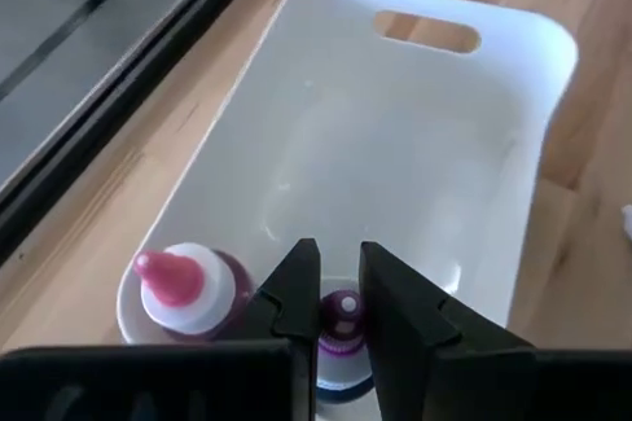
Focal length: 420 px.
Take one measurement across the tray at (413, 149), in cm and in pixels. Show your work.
Real size ≈ 14.6 cm
Opposite edges: (222, 108), (535, 183)
Size in the image = sqrt((535 - 222)^2 + (183 - 108)^2) = 322 px
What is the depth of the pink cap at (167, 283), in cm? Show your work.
Real size ≈ 1.6 cm
Opposite edges: (164, 306), (172, 254)
Size in the image = sqrt((172 - 164)^2 + (306 - 254)^2) = 53 px
Depth = focal length * real size / size in the image = 420 * 1.6 / 53 = 12.7 cm
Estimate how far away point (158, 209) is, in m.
0.254
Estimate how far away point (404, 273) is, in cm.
8.6
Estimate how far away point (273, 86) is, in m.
0.218
